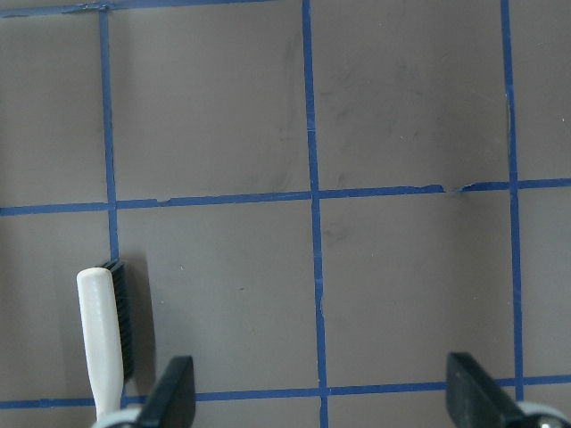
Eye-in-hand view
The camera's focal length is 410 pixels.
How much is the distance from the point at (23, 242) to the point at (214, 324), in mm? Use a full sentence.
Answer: Measured in 3D, the distance from the point at (23, 242) to the point at (214, 324) is 251 millimeters.
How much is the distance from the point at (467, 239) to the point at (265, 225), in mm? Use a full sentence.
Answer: Measured in 3D, the distance from the point at (467, 239) to the point at (265, 225) is 242 millimeters.
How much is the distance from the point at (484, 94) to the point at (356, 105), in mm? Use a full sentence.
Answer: Measured in 3D, the distance from the point at (484, 94) to the point at (356, 105) is 152 millimeters.
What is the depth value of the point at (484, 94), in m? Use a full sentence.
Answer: Seen from the camera, the point at (484, 94) lies at a depth of 0.488 meters.
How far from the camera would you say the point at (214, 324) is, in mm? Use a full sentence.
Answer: From the viewpoint of this photo, the point at (214, 324) is 499 millimeters away.
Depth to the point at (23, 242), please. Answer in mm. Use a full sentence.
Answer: The camera is separated from the point at (23, 242) by 496 millimeters.
